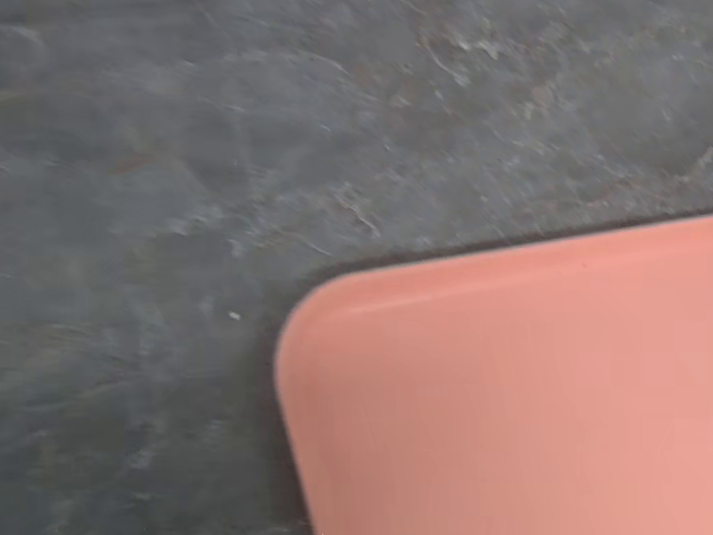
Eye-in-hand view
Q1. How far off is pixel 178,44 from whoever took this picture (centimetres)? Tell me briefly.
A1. 28.8cm from the camera.

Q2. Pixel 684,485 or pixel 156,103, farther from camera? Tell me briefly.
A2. The farther one is pixel 156,103.

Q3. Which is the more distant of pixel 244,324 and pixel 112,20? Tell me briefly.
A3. Pixel 112,20, by depth.

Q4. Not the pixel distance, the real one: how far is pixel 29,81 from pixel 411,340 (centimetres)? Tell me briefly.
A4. Estimated: 14.7cm.

